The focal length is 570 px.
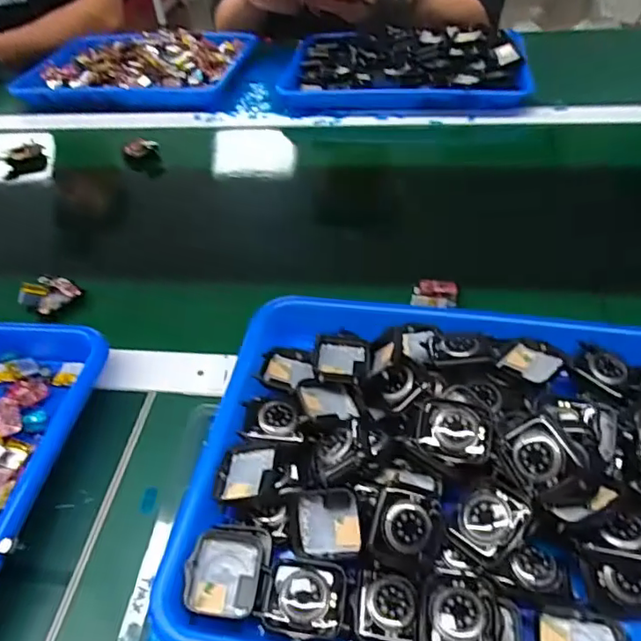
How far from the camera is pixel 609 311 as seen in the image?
1.021 metres

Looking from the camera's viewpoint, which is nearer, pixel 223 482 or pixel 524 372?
pixel 223 482

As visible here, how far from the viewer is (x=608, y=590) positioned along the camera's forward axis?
0.282 metres

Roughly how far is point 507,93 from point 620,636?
0.609 meters

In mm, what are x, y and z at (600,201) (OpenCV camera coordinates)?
(500, -213, 1019)

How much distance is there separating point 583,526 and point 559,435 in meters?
0.046

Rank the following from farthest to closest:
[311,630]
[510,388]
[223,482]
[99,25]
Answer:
1. [99,25]
2. [510,388]
3. [223,482]
4. [311,630]

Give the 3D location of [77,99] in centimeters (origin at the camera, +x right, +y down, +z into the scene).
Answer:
(-36.1, -32.8, 84.9)

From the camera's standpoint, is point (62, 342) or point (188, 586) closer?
point (188, 586)

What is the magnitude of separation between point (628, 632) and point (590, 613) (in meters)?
0.017

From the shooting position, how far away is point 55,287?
513 mm

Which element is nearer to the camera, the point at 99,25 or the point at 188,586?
the point at 188,586

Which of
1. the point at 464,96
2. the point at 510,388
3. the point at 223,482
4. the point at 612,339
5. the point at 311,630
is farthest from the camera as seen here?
the point at 464,96

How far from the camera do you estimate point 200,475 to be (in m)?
0.329

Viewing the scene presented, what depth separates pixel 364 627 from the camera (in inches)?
10.81

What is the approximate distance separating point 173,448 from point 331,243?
79.6cm

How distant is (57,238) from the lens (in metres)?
1.412

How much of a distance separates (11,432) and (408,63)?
65.8cm

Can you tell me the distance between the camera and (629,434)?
0.322m

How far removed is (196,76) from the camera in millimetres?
853

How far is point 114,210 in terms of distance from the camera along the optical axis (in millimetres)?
1462

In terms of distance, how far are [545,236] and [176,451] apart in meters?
0.893

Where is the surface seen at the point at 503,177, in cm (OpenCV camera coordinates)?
(34.8, -27.2, 108.6)
